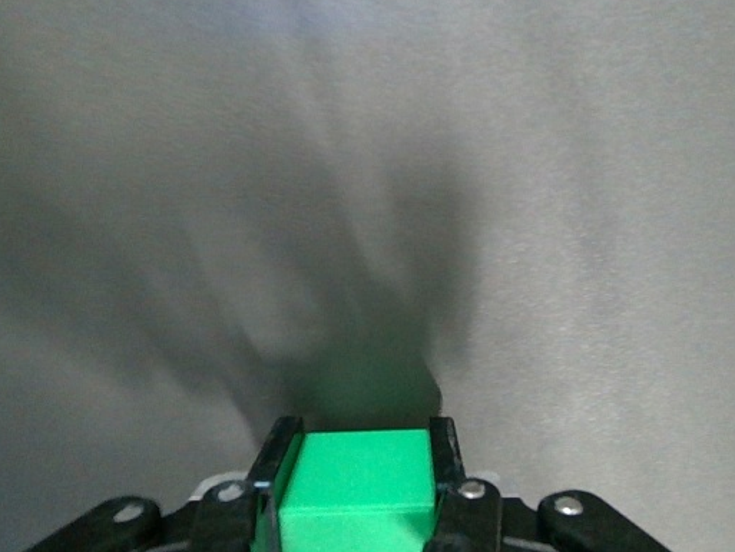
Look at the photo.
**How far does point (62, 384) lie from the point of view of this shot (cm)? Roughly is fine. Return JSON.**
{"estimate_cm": 16}

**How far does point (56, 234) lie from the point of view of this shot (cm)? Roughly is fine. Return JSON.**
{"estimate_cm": 15}

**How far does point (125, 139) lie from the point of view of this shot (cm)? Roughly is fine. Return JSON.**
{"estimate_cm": 14}

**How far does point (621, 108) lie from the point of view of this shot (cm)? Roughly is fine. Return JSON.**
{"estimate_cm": 13}

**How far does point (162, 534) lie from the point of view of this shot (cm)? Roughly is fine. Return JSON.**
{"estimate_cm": 12}

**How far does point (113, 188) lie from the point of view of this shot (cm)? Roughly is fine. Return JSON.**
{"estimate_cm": 14}

